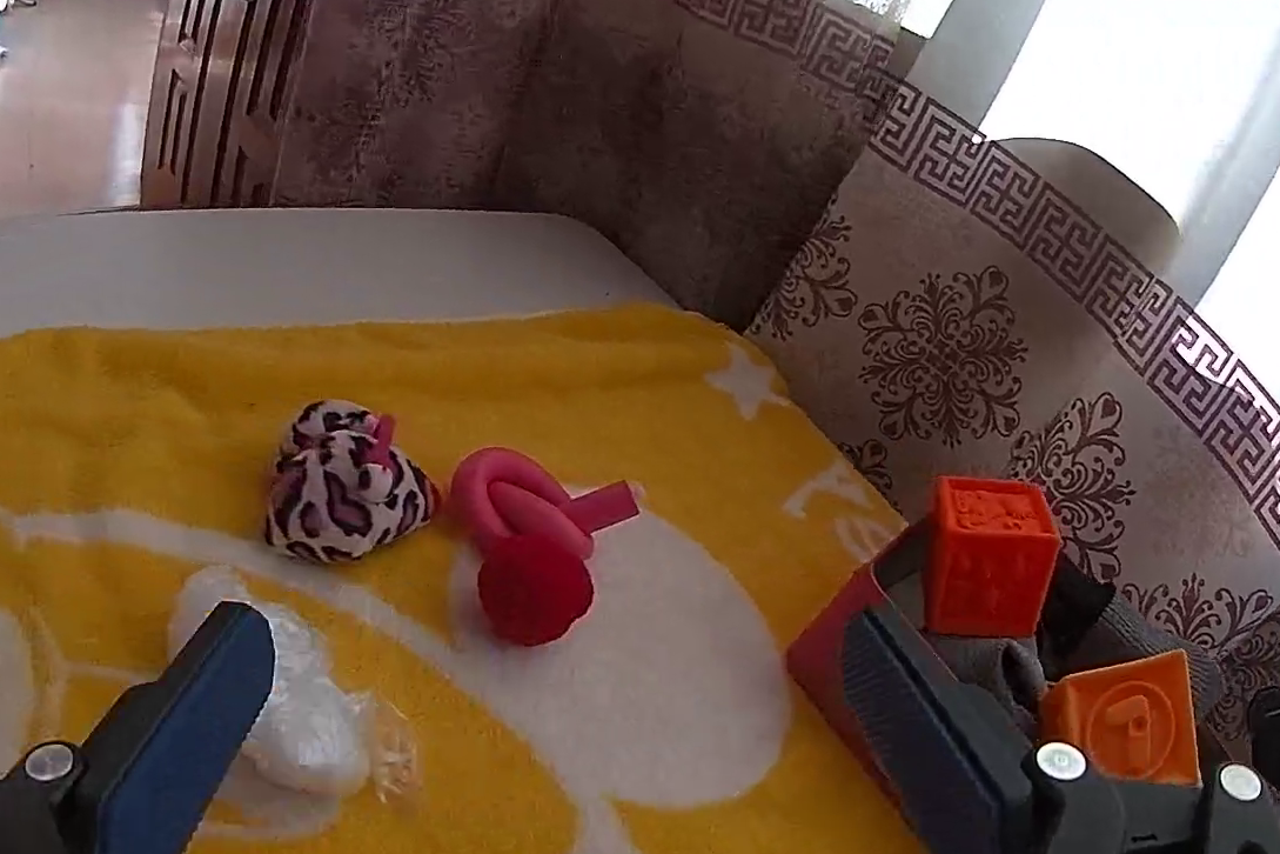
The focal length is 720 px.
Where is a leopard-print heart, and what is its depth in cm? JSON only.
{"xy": [344, 482], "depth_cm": 23.6}
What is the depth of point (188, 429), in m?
0.27
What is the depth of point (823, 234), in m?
0.43
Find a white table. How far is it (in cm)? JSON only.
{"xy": [72, 268], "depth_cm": 32.8}
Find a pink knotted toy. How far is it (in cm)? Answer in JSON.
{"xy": [533, 539], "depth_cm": 24.8}
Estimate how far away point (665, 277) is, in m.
0.54
